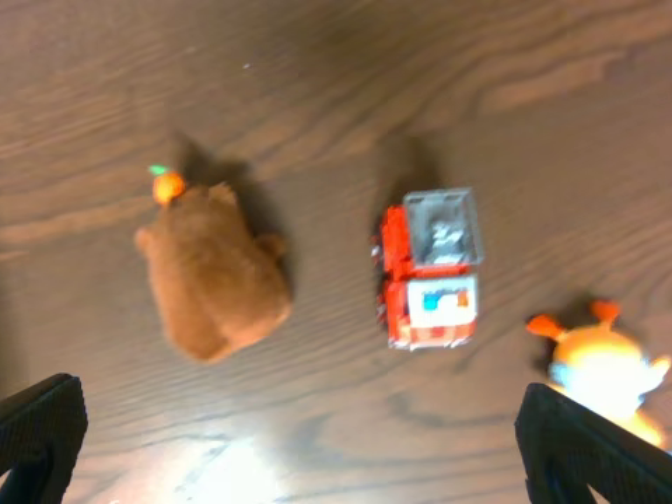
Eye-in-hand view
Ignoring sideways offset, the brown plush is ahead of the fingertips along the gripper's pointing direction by 0.163 m.
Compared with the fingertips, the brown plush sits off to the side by 0.046 m to the left.
